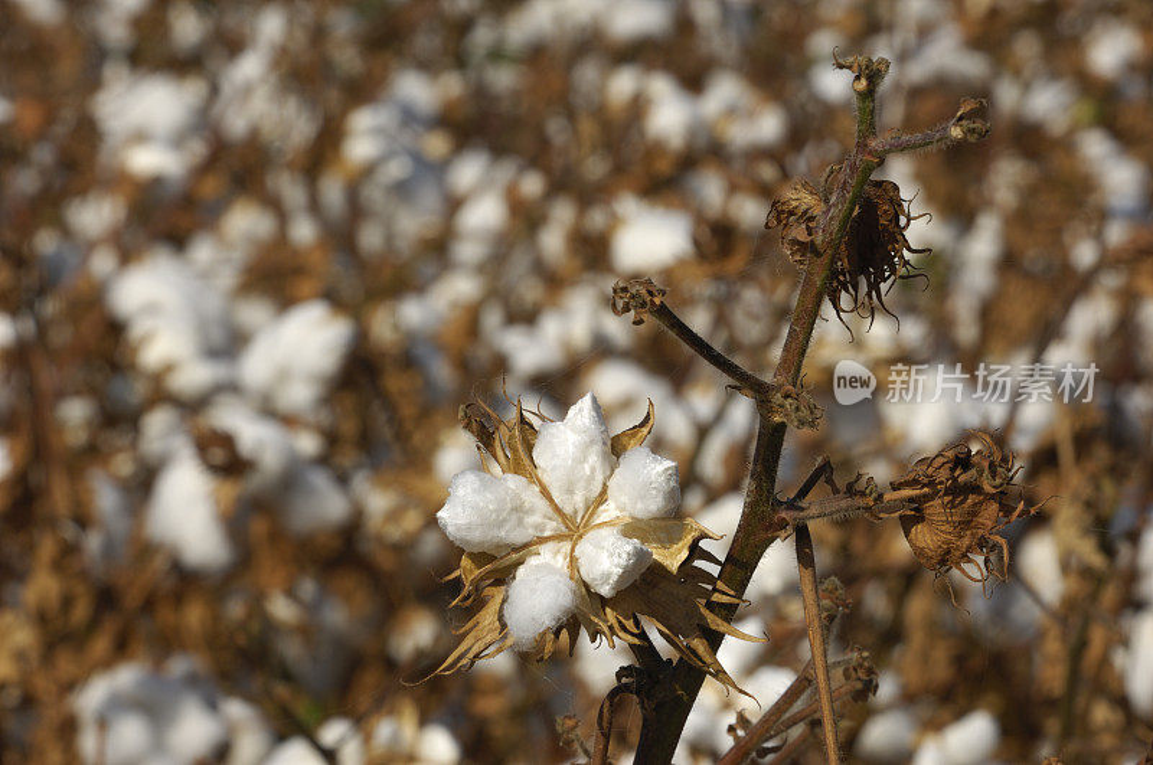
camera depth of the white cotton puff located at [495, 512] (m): 0.516
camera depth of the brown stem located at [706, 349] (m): 0.492
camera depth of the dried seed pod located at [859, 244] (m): 0.521
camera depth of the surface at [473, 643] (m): 0.517
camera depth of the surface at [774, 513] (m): 0.516
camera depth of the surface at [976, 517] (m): 0.503
